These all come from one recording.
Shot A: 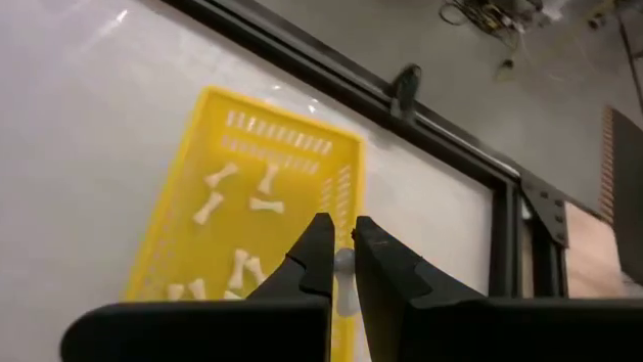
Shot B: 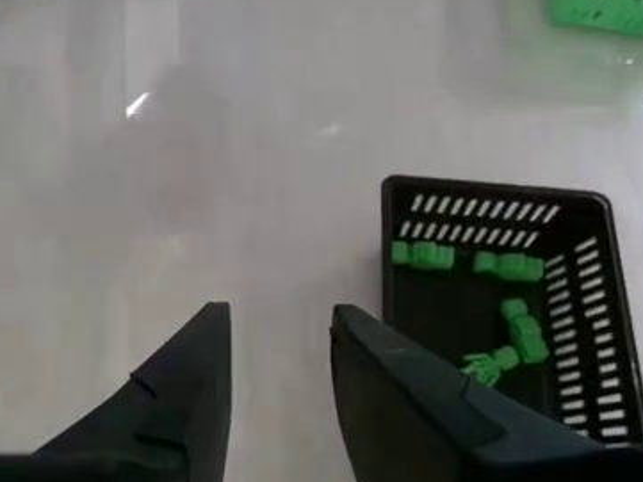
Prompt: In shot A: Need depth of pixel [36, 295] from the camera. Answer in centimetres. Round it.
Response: About 18 cm

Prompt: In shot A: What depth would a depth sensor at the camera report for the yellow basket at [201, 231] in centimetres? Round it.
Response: About 22 cm

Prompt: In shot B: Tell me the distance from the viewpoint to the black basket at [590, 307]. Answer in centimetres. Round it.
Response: About 30 cm

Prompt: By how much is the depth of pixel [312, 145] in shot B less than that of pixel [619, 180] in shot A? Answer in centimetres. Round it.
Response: 169 cm

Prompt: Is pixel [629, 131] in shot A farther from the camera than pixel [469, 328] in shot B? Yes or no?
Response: Yes

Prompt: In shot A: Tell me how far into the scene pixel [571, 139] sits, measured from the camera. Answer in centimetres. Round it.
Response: About 206 cm

